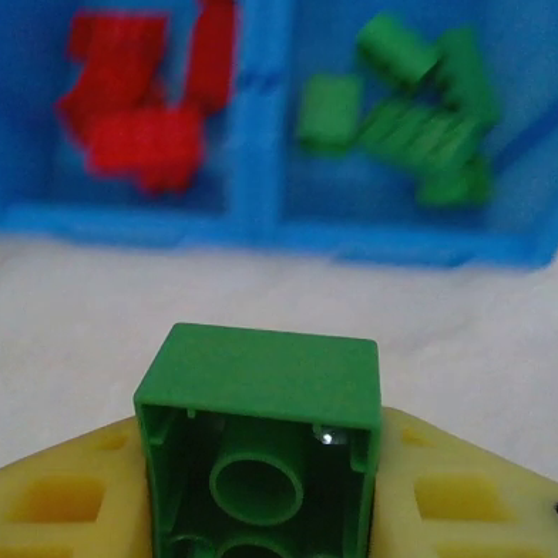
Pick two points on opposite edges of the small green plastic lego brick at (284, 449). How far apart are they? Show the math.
Real size ≈ 2.9 cm
Edge pixels: (145, 449), (379, 449)
Size in pixels = 379 − 145 = 234 px
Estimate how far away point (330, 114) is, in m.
0.331
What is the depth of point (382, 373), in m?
0.329
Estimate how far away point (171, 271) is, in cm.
35.0
